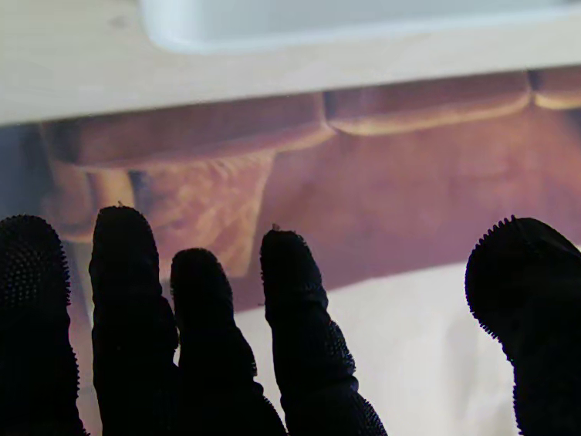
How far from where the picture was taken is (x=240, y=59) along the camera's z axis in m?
0.430

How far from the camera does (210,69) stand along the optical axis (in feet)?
1.441

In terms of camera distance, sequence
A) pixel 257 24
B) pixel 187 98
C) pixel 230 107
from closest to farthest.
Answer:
1. pixel 257 24
2. pixel 187 98
3. pixel 230 107

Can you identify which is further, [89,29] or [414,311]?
[414,311]

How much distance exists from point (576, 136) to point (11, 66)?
3.110 feet

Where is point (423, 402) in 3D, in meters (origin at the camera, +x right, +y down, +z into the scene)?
(0.266, 0.373, 0.850)

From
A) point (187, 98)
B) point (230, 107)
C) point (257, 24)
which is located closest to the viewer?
point (257, 24)

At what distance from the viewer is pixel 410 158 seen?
2.739 feet

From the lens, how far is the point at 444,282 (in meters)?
0.862

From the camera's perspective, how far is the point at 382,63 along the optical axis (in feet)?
1.784

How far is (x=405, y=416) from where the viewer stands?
843 millimetres

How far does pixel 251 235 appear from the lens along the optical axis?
791 millimetres

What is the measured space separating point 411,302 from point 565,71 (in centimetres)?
52.8

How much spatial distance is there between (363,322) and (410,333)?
0.098 metres

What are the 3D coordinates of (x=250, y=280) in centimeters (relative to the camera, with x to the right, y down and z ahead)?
(-7.7, 11.8, 78.5)

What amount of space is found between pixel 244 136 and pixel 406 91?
0.316 m

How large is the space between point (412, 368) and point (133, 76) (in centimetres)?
73.7

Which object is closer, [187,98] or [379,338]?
[187,98]

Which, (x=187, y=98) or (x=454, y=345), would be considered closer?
(x=187, y=98)

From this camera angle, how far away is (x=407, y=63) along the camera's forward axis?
0.564m

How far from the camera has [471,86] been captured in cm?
82.4

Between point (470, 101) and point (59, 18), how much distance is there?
0.741 metres

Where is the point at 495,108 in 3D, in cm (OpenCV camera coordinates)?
(38.3, -20.4, 83.3)
